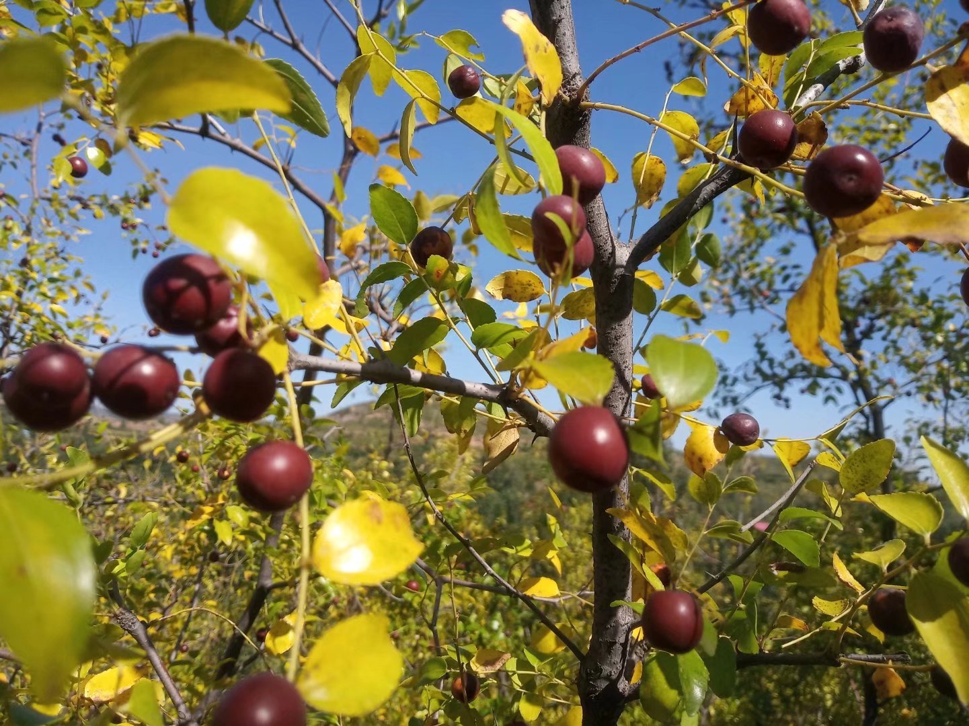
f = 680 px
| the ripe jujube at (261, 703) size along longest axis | 0.018 meters |
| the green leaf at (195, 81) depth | 0.130 meters |
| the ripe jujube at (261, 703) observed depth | 0.137 meters |
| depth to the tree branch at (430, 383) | 0.231 meters |
